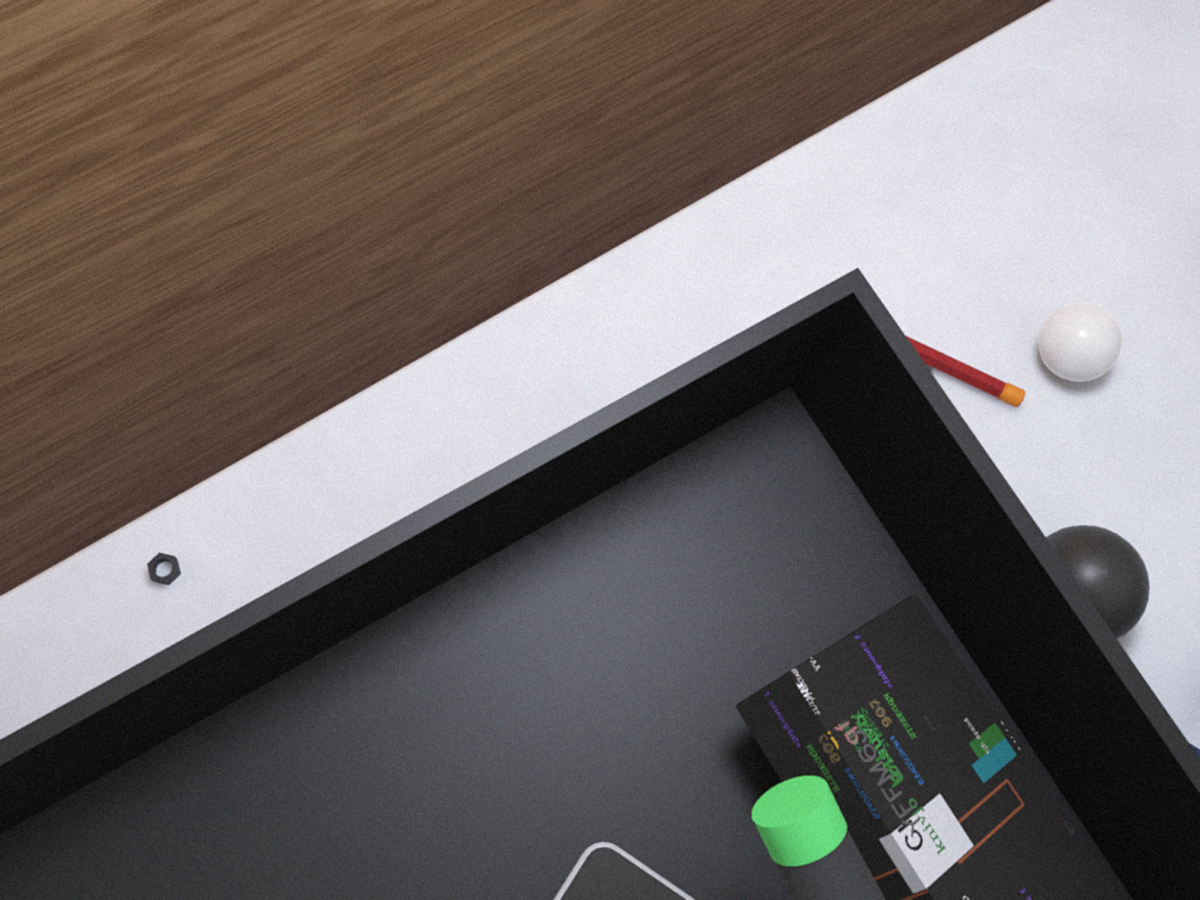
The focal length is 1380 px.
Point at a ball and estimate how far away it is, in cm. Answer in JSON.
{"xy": [1080, 341], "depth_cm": 67.6}
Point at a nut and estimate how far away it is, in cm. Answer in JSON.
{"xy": [157, 561], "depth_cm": 63.3}
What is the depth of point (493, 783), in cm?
62.0
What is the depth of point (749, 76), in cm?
124.7
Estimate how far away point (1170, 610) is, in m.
0.678
